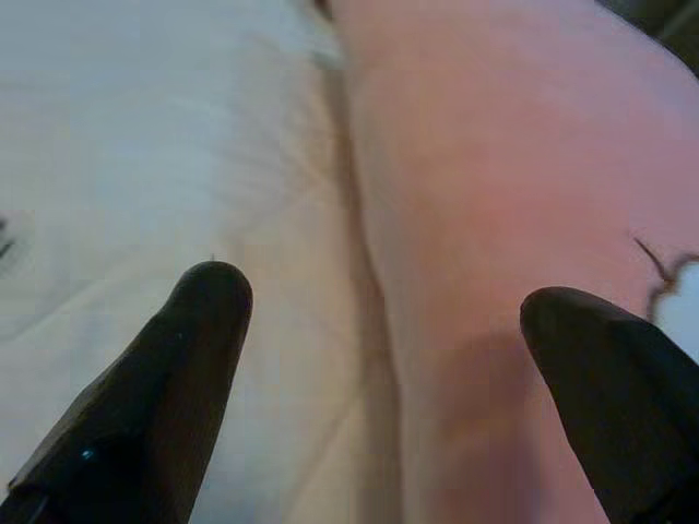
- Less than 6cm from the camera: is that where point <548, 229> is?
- no
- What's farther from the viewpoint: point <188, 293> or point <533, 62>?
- point <533, 62>
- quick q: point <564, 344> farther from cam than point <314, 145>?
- no
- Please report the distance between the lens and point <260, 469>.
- approximately 16.9cm
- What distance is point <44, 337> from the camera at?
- approximately 16.1cm
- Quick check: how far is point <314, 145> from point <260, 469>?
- approximately 19.8cm
